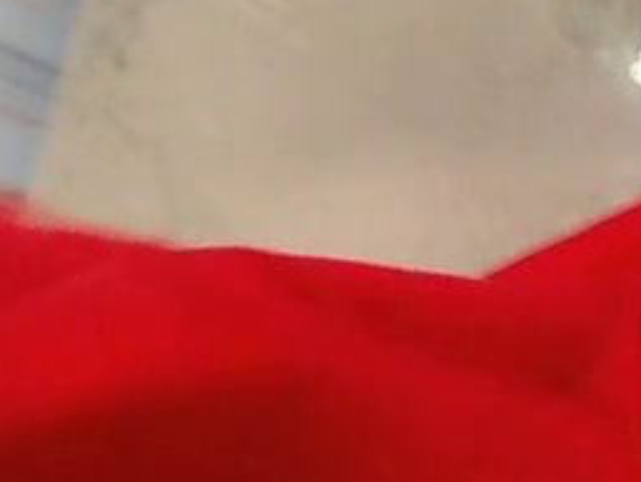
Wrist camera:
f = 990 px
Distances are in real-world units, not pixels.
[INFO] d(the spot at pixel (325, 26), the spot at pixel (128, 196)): 7 in
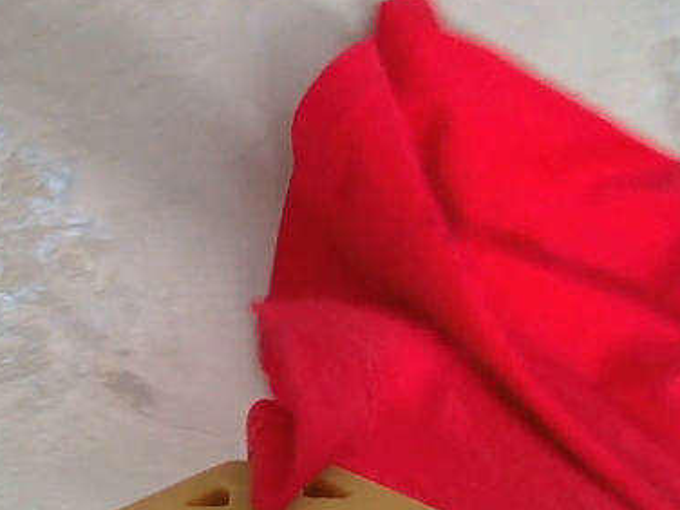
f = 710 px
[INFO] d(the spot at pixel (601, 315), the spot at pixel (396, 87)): 5 in
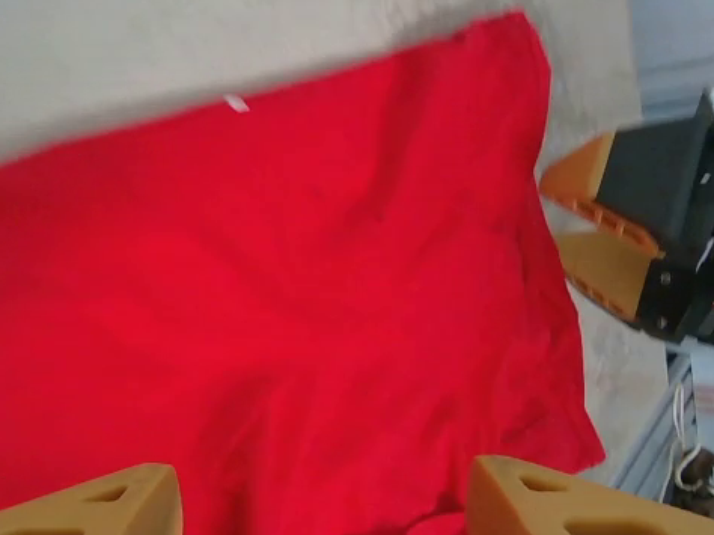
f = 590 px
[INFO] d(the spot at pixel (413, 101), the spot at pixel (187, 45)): 4 in
